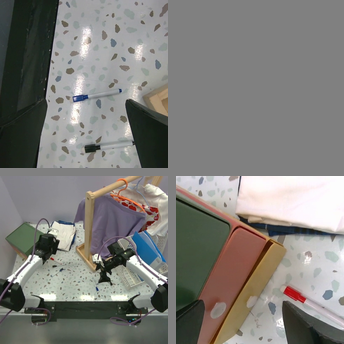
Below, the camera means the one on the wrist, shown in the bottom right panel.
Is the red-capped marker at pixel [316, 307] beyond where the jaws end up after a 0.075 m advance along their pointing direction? no
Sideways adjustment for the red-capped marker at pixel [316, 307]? 0.103 m to the right
